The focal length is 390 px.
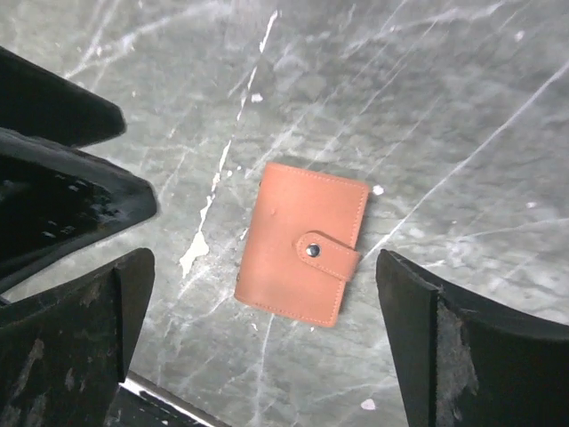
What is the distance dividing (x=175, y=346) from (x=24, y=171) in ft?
0.86

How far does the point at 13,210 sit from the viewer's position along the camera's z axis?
9.6 centimetres

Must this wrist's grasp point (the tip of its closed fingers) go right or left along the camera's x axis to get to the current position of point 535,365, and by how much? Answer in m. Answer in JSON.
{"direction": "right", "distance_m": 0.045}

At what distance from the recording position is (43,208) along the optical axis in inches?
3.92

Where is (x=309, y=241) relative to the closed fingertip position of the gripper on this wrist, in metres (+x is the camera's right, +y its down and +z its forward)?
(0.025, 0.001, 0.116)

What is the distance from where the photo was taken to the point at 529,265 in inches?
10.09

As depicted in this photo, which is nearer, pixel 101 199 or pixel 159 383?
pixel 101 199

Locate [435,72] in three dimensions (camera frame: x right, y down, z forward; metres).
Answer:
(0.101, -0.095, 0.259)

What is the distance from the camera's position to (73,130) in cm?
16.4

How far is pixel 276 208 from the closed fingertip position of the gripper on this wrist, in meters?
0.12

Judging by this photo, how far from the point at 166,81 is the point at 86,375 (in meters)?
0.26

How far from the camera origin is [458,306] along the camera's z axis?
8.8 cm

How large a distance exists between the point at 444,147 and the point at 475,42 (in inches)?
2.76

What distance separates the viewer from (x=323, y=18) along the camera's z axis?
10.76 inches

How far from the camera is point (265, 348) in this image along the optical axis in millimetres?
305

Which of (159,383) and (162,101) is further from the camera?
(159,383)

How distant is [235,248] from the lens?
303 mm

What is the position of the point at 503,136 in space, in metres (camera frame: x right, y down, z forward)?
(0.144, -0.051, 0.253)

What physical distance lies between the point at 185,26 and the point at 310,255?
20.2 cm

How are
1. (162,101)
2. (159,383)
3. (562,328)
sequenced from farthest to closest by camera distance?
(159,383)
(162,101)
(562,328)

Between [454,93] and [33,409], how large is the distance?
27.3 centimetres

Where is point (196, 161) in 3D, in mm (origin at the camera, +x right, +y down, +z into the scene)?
(-70, -41, 305)

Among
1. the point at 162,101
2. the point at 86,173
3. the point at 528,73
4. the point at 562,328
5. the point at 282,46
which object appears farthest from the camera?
the point at 162,101

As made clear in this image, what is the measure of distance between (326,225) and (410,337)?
0.16 m

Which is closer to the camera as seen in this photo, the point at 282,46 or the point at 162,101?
the point at 282,46

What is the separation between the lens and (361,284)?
283mm

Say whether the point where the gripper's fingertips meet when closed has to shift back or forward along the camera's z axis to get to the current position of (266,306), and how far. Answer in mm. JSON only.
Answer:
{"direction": "forward", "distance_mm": 129}
